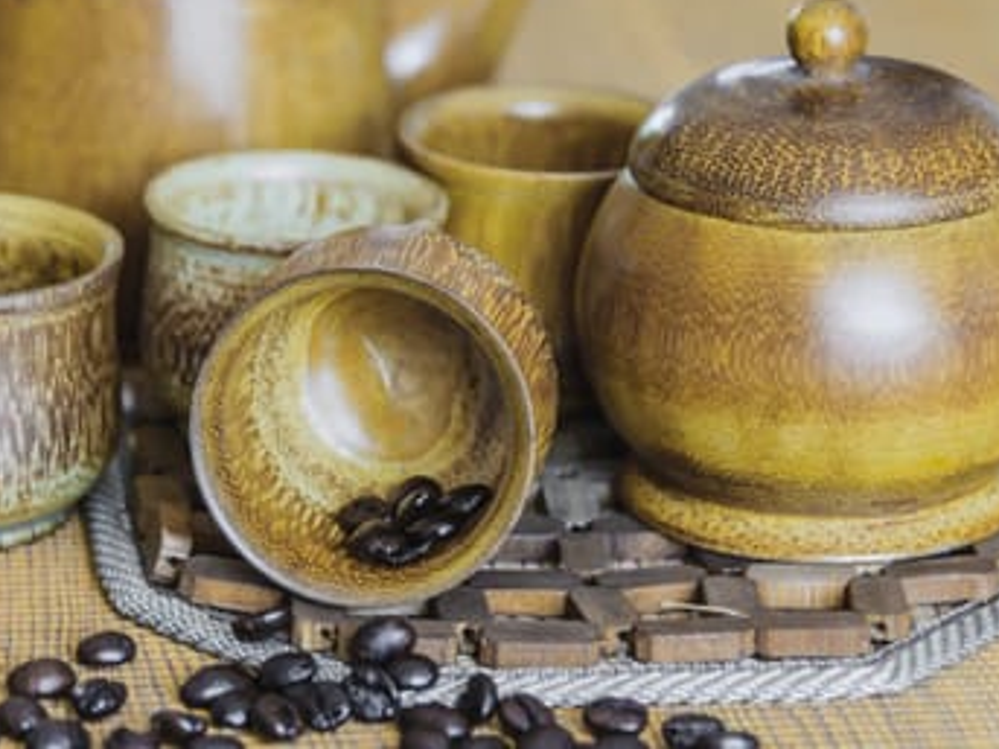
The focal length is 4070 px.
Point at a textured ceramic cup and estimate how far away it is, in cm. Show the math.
Location: (371, 406)
Endpoints: (234, 543), (505, 275)
Size in the image = √((505 - 234)² + (543 - 275)²) = 381 px
True size ≈ 7.4 cm
Depth = focal length · true size / size in the image = 4070 · 7.4 / 381 = 79.0 cm
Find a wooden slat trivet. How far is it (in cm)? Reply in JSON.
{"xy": [586, 578], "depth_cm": 77.3}
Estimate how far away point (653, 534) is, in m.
0.788
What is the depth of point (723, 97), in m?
0.774
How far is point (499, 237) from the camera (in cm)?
82.3
